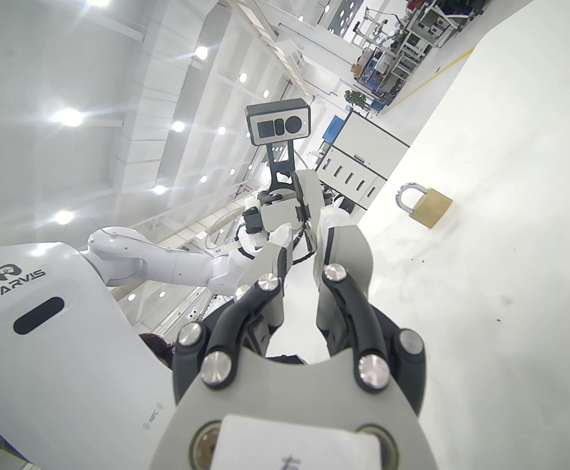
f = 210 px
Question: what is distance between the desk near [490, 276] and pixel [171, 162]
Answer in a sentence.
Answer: A straight line from the desk near [490, 276] to pixel [171, 162] would be 459 cm long.

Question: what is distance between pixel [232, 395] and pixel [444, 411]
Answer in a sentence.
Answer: A straight line from pixel [232, 395] to pixel [444, 411] would be 16 cm long.

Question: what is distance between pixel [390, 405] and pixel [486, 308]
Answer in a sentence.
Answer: A straight line from pixel [390, 405] to pixel [486, 308] would be 15 cm long.

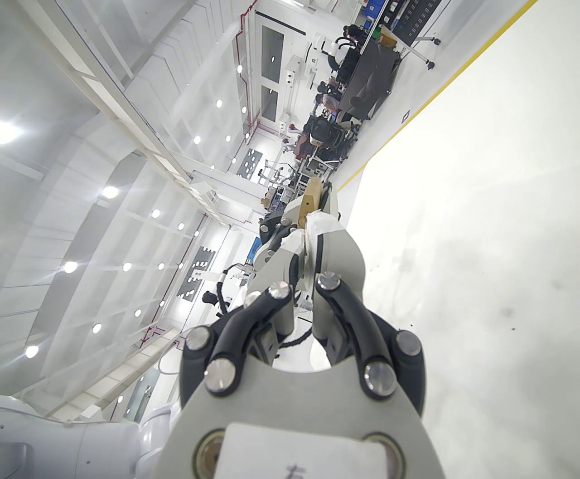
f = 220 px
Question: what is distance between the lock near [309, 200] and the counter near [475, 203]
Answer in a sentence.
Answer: A straight line from the lock near [309, 200] to the counter near [475, 203] would be 20 cm long.

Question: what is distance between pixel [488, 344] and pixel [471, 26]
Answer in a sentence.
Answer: A straight line from pixel [488, 344] to pixel [471, 26] would be 263 cm long.

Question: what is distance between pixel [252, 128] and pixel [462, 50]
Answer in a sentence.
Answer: A straight line from pixel [252, 128] to pixel [462, 50] would be 552 cm long.

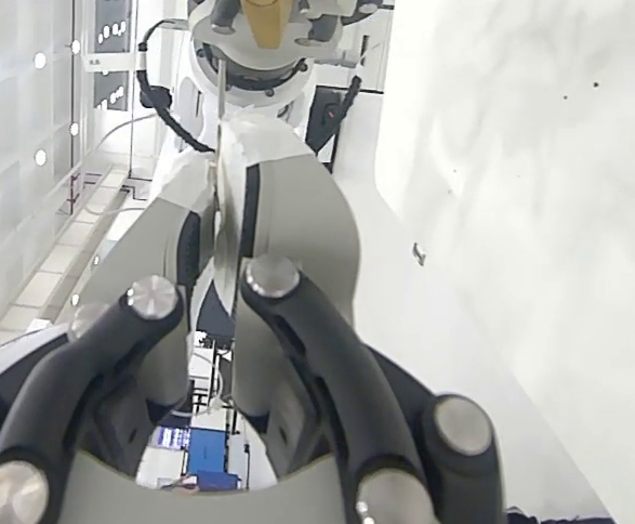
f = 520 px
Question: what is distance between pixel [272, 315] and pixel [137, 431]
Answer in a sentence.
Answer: A straight line from pixel [272, 315] to pixel [137, 431] would be 3 cm long.

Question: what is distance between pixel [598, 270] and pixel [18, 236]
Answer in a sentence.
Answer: A straight line from pixel [598, 270] to pixel [18, 236] would be 669 cm long.

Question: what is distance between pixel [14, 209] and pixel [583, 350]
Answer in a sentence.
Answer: A straight line from pixel [14, 209] to pixel [583, 350] would be 657 cm long.

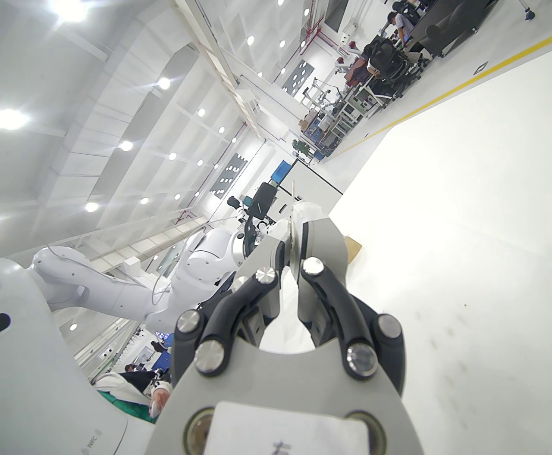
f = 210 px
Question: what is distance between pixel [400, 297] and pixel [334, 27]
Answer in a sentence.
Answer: A straight line from pixel [400, 297] to pixel [334, 27] would be 827 cm long.

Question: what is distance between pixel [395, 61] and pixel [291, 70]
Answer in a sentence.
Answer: A straight line from pixel [395, 61] to pixel [291, 70] would be 349 cm long.

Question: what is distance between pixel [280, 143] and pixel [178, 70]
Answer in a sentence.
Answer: A straight line from pixel [280, 143] to pixel [178, 70] would be 339 cm long.

